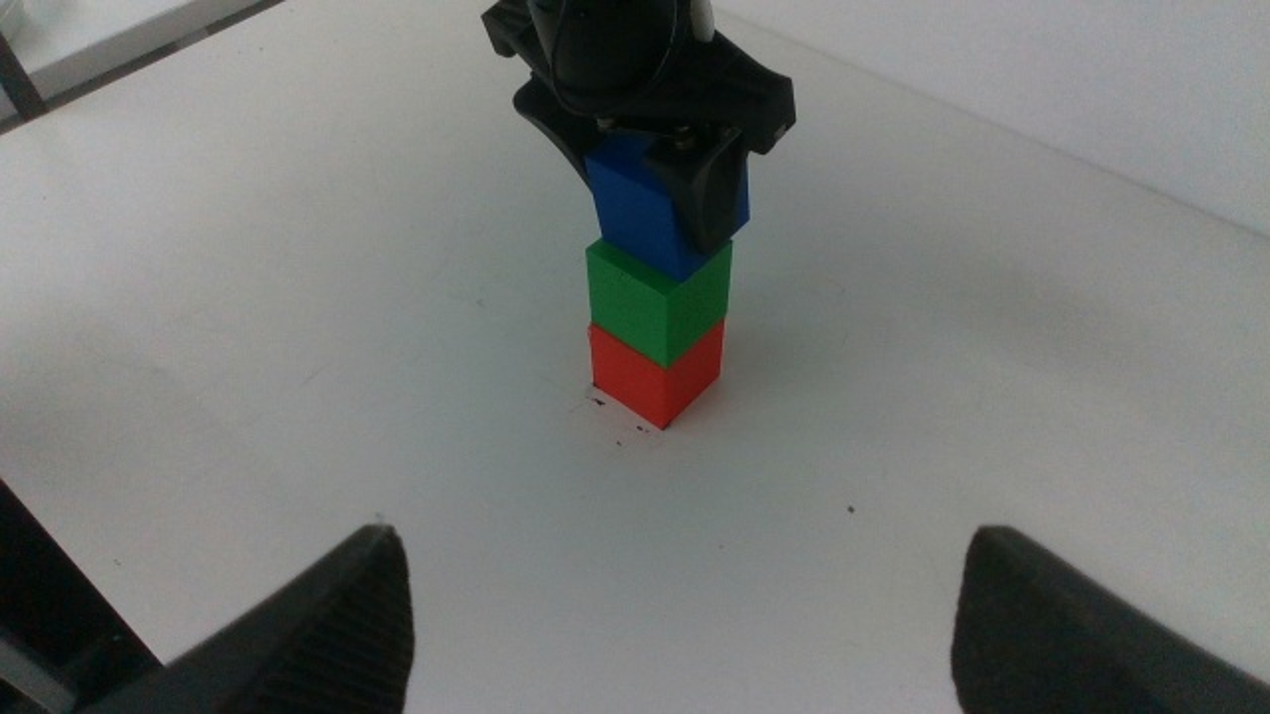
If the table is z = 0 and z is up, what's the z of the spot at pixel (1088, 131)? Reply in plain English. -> It's 3.8 centimetres up.
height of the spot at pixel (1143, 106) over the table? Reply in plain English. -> Its height is 6.8 centimetres.
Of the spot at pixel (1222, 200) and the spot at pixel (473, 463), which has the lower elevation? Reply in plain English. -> It's the spot at pixel (473, 463).
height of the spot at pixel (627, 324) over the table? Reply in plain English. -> It's 6.7 centimetres up.
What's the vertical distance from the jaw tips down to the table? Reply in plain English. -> I'd estimate 26.9 centimetres.
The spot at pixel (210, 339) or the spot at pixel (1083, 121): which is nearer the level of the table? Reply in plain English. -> The spot at pixel (210, 339) is lower.
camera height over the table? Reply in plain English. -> The camera is at 37.9 centimetres.
